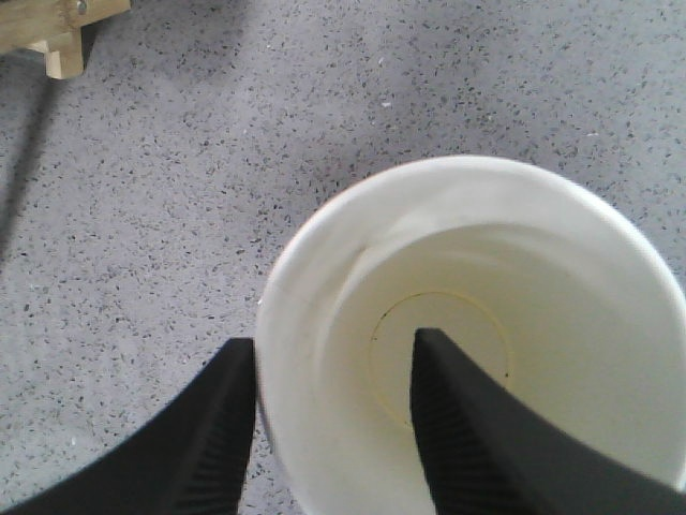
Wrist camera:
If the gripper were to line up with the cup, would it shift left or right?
Right

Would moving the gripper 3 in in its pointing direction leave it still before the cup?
No

